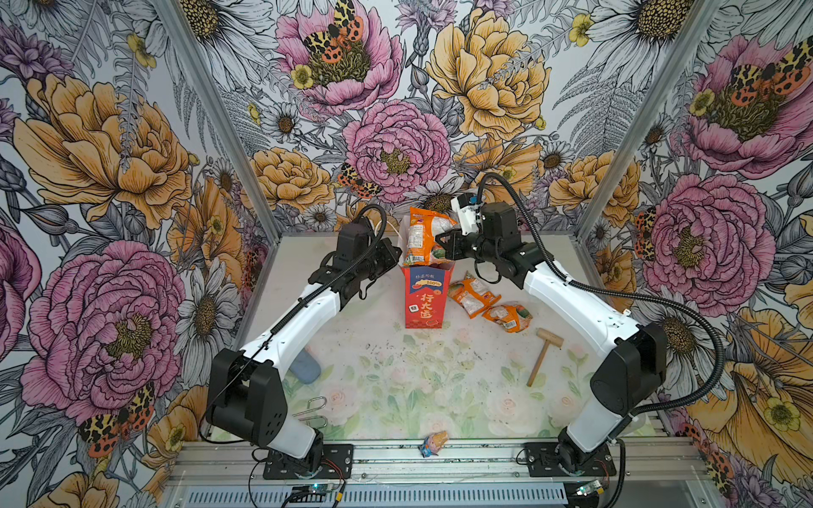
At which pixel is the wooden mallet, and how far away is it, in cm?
(550, 338), 94.2 cm
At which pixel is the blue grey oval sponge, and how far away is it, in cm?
(308, 370), 87.9 cm
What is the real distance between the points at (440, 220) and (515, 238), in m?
0.223
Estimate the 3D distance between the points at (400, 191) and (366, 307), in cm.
42.0
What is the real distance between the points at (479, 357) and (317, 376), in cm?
45.2
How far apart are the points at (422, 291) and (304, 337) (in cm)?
37.8
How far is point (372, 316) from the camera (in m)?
1.023
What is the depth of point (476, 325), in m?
0.992
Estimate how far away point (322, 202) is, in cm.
116.6
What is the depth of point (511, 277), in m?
0.605
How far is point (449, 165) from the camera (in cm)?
105.0
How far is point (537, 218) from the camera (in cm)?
123.7
